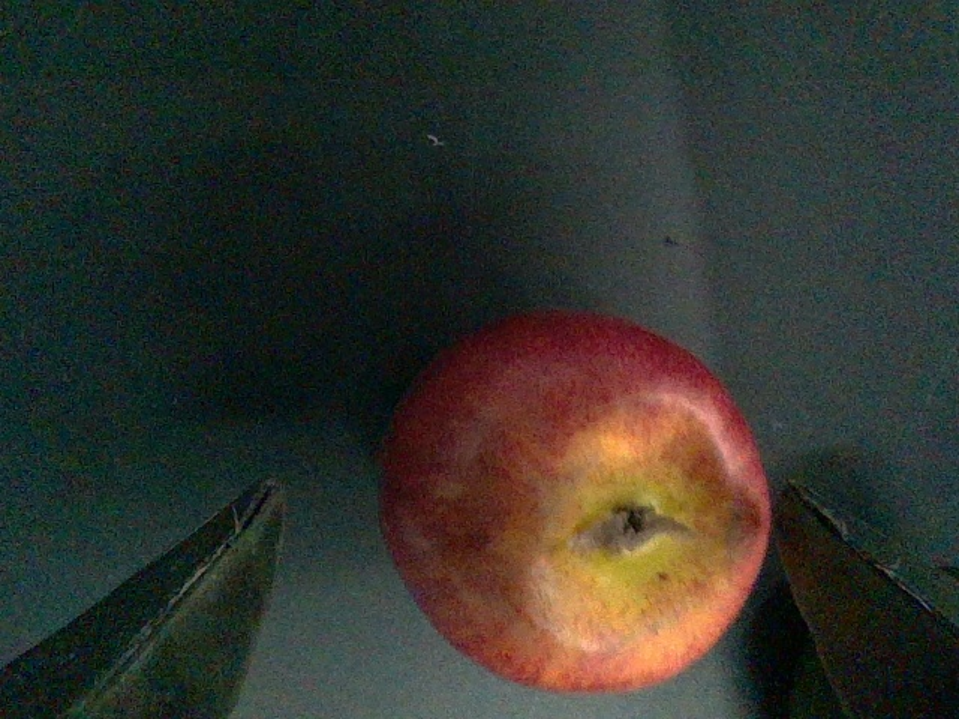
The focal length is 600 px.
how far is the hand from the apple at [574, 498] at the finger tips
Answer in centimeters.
Looks like 1 cm.
